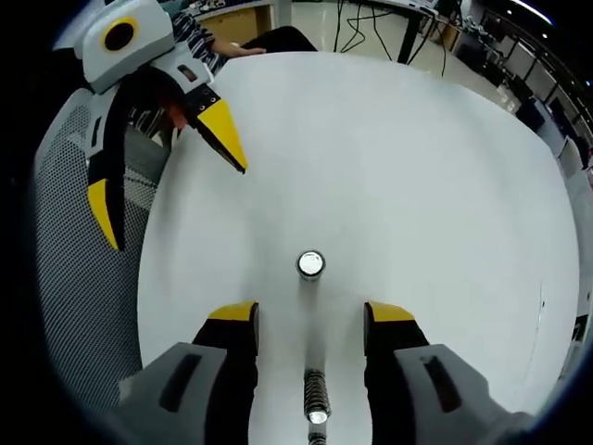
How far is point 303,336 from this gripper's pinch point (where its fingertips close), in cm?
2.8

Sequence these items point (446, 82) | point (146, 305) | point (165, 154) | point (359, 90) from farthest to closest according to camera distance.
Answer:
1. point (446, 82)
2. point (359, 90)
3. point (165, 154)
4. point (146, 305)

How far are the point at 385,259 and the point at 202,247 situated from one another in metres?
0.158

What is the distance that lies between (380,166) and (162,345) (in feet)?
0.924

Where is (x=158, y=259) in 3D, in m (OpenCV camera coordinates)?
(-0.144, 0.039, 0.154)

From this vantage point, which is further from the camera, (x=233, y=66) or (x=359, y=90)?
(x=233, y=66)

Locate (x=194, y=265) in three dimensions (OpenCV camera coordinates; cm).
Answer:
(-9.7, 4.1, 15.2)

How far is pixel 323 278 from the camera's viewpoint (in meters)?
0.147

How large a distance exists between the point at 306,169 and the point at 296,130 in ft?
0.179

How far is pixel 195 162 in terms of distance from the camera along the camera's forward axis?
0.191 metres

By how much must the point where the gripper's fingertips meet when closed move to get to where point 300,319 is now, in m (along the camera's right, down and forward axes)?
(-0.006, 0.014, 0.011)

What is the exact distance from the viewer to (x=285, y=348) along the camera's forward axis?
12.8 cm

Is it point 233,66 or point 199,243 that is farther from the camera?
point 233,66

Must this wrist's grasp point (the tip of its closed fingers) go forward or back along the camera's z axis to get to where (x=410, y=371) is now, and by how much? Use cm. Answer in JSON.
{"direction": "back", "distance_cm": 8.3}

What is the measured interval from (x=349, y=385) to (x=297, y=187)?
7.03 inches

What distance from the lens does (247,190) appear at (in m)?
0.175

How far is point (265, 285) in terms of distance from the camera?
0.146 m

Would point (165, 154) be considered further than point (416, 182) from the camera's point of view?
Yes

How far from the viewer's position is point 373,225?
0.526 ft

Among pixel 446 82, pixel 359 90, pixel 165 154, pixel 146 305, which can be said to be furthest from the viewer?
pixel 446 82

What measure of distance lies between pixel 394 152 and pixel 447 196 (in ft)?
0.251

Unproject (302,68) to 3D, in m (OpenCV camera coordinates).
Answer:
(-0.002, -0.250, 0.254)

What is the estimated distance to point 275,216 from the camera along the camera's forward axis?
0.543 feet

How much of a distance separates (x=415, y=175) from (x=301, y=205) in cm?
12.3

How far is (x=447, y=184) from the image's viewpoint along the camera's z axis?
0.174 meters

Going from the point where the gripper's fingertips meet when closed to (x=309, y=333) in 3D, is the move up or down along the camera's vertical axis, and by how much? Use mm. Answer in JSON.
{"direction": "down", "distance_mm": 25}

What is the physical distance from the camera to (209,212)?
0.554 feet
